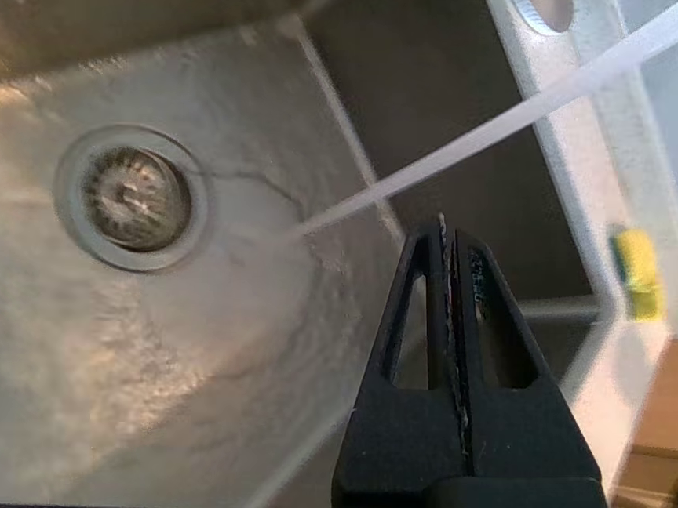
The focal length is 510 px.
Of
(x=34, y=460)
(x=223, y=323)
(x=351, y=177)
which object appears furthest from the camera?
(x=351, y=177)

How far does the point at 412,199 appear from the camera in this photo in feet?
1.906

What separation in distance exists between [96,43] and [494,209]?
15.06 inches

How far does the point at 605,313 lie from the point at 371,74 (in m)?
0.346

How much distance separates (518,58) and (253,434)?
0.413m

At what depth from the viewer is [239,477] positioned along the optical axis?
17.57 inches

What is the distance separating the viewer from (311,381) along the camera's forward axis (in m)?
0.513

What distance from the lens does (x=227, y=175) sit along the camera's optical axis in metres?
0.496

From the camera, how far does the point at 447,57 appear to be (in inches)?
18.85

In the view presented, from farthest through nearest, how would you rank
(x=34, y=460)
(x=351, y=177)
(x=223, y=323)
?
(x=351, y=177) > (x=223, y=323) > (x=34, y=460)

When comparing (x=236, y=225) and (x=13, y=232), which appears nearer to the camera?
(x=13, y=232)

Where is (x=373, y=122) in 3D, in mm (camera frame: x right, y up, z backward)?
(40, 146, -567)

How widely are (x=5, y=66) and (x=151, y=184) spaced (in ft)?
0.410

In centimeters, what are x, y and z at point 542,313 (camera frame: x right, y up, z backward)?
(21.9, -6.4, -52.6)

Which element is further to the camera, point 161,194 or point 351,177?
point 351,177

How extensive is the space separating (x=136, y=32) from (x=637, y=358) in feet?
1.846

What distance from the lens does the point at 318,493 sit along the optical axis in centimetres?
43.7

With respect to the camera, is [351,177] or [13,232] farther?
[351,177]

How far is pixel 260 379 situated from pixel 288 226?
0.508ft

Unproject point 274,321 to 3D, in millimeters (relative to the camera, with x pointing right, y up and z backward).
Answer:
(-61, -65, -499)

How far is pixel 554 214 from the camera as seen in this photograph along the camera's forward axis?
483mm

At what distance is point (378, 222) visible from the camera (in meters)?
0.612

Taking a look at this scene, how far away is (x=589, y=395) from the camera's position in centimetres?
41.4
